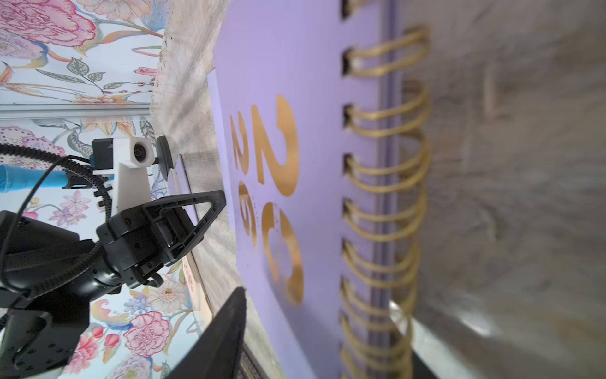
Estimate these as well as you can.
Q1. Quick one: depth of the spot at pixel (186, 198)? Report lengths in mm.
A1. Approximately 230 millimeters.

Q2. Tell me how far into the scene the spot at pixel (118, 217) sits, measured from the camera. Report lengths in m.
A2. Looks like 0.194 meters.

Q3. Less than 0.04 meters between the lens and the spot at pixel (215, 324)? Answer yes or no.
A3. No

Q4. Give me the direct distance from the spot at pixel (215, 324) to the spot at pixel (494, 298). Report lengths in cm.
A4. Approximately 8.9 centimeters.

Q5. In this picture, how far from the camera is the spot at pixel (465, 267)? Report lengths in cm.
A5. About 6.9 centimeters from the camera.

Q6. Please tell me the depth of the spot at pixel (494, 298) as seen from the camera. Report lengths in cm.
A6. 6.5 centimeters from the camera.

